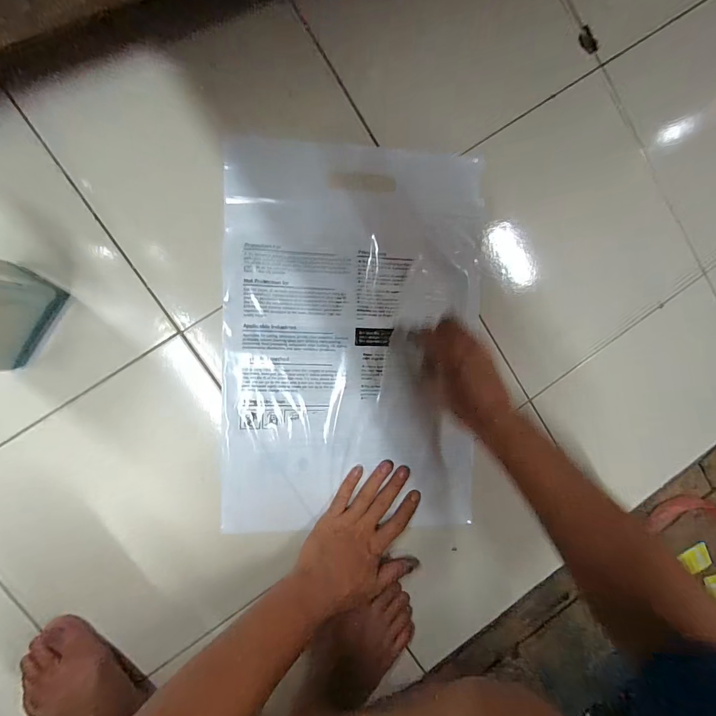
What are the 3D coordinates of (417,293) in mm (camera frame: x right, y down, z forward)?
(70, -76, 459)

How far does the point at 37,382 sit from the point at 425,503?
453 mm

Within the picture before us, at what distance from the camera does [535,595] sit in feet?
1.681

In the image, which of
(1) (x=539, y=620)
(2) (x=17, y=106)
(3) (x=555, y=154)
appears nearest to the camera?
(2) (x=17, y=106)

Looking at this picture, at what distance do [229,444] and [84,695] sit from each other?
0.970ft

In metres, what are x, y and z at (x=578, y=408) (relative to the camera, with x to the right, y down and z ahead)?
(0.318, 0.073, 0.560)

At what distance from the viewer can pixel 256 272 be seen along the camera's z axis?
0.433 m

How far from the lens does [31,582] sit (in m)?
0.422

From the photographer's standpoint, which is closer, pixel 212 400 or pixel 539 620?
pixel 212 400

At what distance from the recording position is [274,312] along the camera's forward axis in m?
0.439

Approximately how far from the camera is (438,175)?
45.4cm

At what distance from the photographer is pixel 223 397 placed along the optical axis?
1.433 ft

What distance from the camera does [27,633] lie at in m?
0.417

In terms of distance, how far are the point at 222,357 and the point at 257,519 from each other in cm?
19.1

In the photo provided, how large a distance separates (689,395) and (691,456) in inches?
3.33

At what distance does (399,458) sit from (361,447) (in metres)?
0.048

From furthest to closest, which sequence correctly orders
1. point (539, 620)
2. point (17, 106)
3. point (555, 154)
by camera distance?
point (555, 154) → point (539, 620) → point (17, 106)

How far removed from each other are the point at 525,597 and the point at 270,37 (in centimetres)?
75.4

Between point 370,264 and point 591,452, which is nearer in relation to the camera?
point 370,264

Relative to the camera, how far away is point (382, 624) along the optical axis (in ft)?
1.483

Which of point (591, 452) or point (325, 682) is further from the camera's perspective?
point (591, 452)

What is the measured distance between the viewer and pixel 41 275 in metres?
0.398

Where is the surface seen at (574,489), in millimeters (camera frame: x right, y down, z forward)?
(179, 109, 320)
